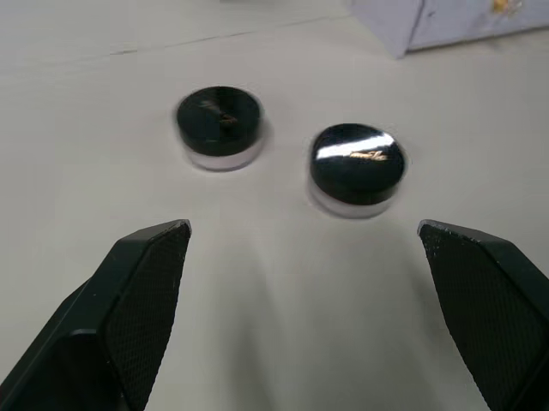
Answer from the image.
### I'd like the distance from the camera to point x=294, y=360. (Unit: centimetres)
Looks like 14.1 centimetres.

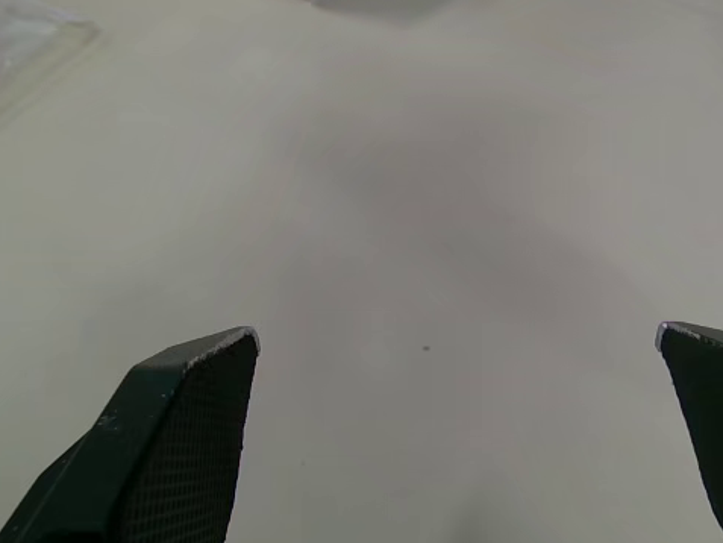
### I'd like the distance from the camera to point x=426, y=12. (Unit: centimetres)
Looks like 25.3 centimetres.

